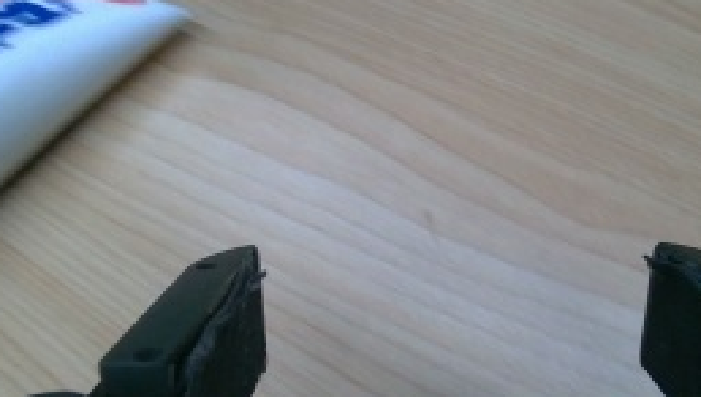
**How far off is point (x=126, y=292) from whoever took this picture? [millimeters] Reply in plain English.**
It's about 154 mm away.

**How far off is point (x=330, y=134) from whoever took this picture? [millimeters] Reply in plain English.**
It's about 177 mm away.

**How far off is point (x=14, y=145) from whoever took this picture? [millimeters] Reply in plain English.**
It's about 164 mm away.

